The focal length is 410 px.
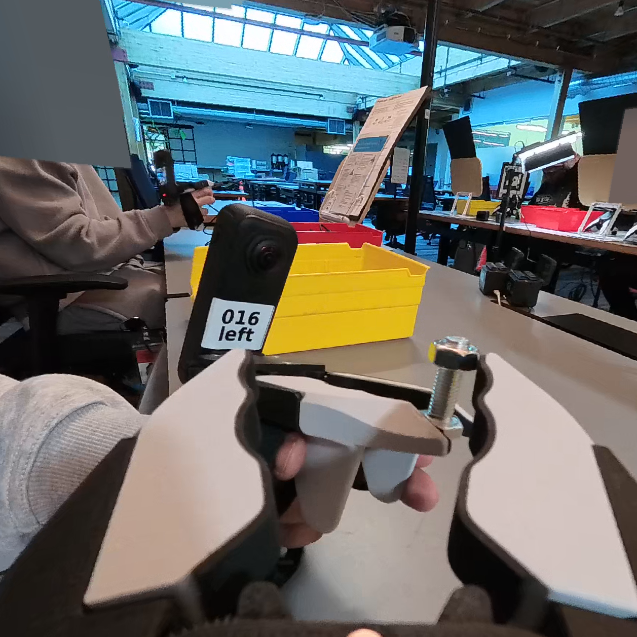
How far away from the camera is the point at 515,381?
0.10m

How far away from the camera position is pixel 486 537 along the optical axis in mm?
62

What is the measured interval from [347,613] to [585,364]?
0.46m

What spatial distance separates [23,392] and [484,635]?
0.28 metres

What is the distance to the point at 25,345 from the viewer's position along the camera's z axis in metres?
1.09

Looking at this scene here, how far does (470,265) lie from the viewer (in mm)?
3670

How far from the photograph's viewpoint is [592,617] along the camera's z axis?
4.9cm

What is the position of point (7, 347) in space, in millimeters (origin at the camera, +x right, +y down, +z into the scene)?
(-724, 82, 1076)

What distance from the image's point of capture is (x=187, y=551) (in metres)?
0.07

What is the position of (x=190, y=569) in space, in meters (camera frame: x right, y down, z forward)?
(-0.019, 0.039, 0.062)

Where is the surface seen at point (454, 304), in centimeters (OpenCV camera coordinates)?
(26.6, -2.4, 75.6)

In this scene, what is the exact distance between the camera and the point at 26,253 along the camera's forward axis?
98.4cm

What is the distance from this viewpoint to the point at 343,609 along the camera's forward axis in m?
0.20

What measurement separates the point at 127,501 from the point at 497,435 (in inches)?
3.00

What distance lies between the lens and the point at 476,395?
0.363 feet
